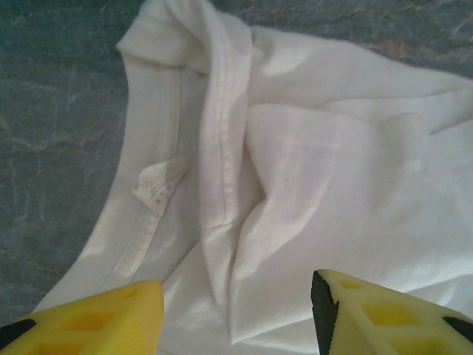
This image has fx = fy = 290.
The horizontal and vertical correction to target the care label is 0.043 metres left and 0.001 metres up.
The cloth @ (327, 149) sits 0.105 metres from the gripper's fingertips.
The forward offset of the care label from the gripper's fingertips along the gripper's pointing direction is 0.073 metres.
